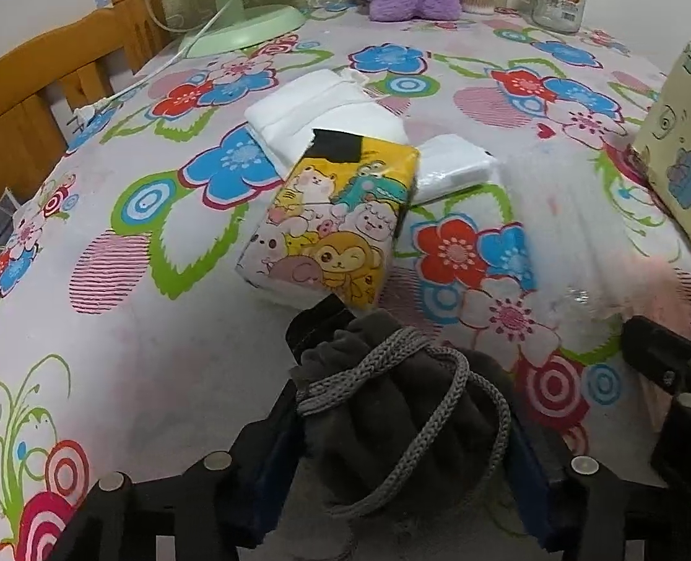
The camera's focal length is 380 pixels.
When you look at this photo, can you tell me which of the two, point x=681, y=127 or point x=130, y=52, is positioned farther away from the camera that took it?
point x=130, y=52
is point x=331, y=47 further away than 600 mm from cam
True or false?
False
Estimate the camera's range to point x=343, y=117. (in millimetres) Leave out the unit.
190
How far does the camera sit from point x=95, y=268 in millimetres? Leave out the unit.
178
